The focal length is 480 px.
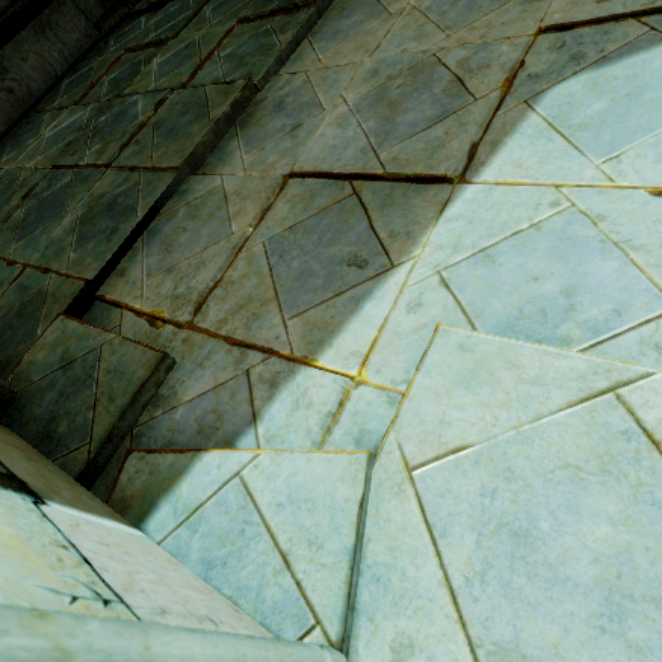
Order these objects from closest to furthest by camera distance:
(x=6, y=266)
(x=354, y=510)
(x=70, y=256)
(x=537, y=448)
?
1. (x=537, y=448)
2. (x=354, y=510)
3. (x=70, y=256)
4. (x=6, y=266)

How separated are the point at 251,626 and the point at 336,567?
230 millimetres

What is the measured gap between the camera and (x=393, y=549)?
1144mm

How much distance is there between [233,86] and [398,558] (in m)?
2.92

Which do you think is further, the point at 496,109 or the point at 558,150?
the point at 496,109

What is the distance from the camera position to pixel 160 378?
1899 millimetres

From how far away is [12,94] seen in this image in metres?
4.75

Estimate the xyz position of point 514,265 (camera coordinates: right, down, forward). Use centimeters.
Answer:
(59, -21, 153)

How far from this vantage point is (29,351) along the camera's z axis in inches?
92.7

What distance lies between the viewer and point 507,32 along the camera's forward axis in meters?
2.26

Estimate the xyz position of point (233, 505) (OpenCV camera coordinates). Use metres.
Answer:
(-0.27, 0.50, 1.37)

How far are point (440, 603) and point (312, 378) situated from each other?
30.3 inches

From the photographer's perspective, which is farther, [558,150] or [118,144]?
[118,144]

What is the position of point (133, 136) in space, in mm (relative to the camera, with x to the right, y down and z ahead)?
(-1324, -1305, 3331)

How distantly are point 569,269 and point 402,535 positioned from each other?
914 mm

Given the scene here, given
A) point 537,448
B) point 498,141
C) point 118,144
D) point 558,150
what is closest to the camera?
point 537,448

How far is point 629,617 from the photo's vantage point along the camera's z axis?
2.91 feet

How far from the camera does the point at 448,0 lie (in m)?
2.67

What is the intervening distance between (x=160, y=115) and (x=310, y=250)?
202 centimetres

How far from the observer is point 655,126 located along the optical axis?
1602 millimetres

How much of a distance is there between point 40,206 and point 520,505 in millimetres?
3603

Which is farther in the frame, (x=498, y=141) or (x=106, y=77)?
(x=106, y=77)

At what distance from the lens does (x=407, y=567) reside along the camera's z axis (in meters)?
1.11
